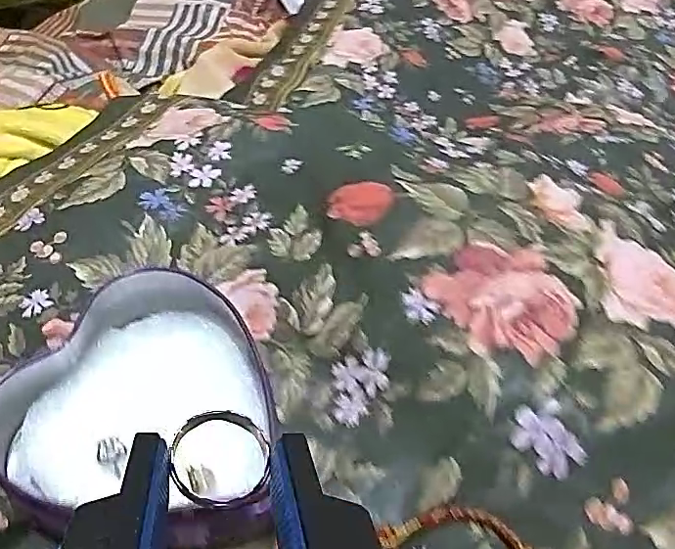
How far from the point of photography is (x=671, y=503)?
180mm

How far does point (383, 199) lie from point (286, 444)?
0.546ft

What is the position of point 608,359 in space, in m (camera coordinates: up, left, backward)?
(-0.030, -0.103, -0.209)

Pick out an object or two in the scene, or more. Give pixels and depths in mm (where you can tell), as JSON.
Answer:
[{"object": "silver ring", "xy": [220, 457]}, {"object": "heart-shaped tin", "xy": [82, 339], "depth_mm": 200}]

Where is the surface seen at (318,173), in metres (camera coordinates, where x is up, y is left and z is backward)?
(0.047, 0.008, -0.283)

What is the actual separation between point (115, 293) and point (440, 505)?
0.449 ft

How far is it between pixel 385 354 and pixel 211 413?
68 mm

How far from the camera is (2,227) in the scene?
0.888 ft

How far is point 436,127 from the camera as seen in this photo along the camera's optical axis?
0.47m

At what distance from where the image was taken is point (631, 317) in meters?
0.23

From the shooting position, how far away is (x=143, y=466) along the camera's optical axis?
100 millimetres

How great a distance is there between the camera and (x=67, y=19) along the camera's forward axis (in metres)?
0.95

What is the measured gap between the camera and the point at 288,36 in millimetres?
538

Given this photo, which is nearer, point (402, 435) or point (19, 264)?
point (402, 435)

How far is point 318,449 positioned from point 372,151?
0.491 feet

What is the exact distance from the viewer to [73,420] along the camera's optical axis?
7.09 inches

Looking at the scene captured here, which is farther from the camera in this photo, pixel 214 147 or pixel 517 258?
pixel 214 147

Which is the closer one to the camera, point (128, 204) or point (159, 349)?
point (159, 349)
